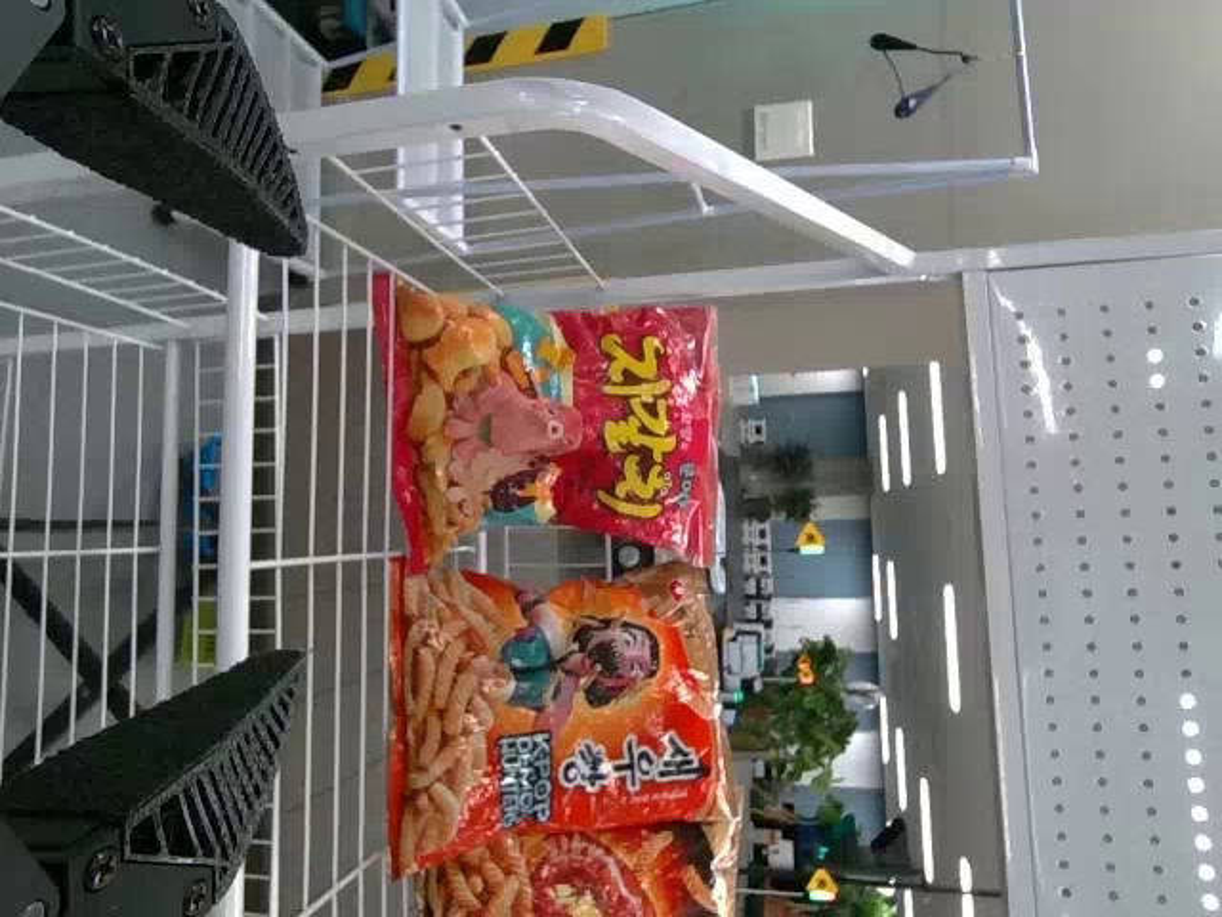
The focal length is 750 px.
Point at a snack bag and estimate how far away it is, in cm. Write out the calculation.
Location: (558, 711)
Edges: (396, 719), (718, 719)
Size in the image = 718 - 396 = 322 px
Physical size ≈ 19.8 cm
Distance from the camera = focal length × physical size / size in the image = 750 × 19.8 / 322 = 46.1 cm
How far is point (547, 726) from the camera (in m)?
0.428
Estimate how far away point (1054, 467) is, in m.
0.468
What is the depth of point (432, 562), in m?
0.447
